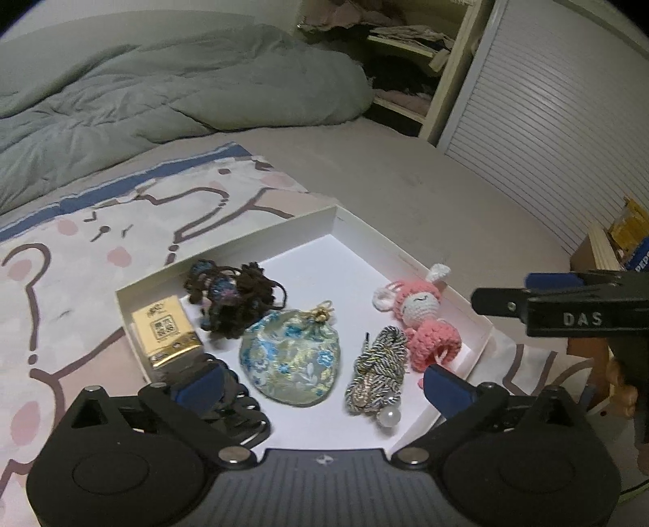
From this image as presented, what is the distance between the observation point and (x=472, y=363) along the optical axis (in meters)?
0.282

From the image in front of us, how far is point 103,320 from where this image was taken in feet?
0.870

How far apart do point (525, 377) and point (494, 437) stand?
0.321 meters

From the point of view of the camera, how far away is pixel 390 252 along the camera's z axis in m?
0.387

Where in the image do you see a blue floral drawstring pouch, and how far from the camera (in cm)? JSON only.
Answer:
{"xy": [292, 357], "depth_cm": 25.9}

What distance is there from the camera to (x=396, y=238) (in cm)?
51.7

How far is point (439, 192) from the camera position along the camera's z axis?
0.707 meters

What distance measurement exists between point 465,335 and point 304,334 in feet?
0.668

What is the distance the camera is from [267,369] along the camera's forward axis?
0.250 meters

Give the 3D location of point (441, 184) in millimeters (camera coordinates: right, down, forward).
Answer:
(318, -301, 734)

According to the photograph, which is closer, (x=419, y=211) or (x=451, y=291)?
(x=451, y=291)

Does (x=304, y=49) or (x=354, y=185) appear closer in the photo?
(x=354, y=185)

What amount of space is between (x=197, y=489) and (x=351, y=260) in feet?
1.256

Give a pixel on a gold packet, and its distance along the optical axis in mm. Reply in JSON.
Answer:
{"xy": [165, 330], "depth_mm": 250}

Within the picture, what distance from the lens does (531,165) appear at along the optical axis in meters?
0.749

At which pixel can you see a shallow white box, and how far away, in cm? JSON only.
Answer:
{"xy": [367, 233], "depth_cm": 39.9}

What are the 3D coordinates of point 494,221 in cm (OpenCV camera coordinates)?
(44.8, -19.5, 68.8)

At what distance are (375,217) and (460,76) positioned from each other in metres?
0.736

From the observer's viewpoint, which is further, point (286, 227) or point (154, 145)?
point (154, 145)

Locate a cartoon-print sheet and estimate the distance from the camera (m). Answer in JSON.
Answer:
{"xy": [81, 251], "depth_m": 0.311}

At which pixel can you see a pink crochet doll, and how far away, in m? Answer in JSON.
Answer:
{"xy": [426, 316], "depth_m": 0.312}

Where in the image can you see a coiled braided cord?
[377, 365]

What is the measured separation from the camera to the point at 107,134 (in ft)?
1.512
